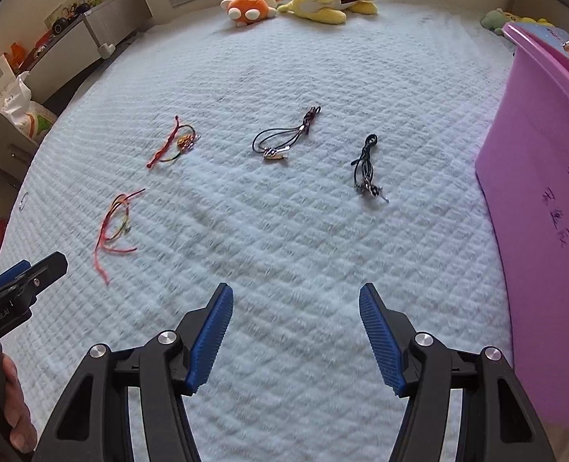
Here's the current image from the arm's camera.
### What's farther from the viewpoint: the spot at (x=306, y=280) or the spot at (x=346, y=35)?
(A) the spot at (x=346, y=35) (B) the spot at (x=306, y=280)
A

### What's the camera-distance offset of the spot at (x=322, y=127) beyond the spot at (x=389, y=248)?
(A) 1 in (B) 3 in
B

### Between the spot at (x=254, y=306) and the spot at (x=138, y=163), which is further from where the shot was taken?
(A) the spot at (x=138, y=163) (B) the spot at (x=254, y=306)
A

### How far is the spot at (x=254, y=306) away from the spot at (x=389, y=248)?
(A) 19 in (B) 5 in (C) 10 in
B

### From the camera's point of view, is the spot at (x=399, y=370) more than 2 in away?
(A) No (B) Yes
B

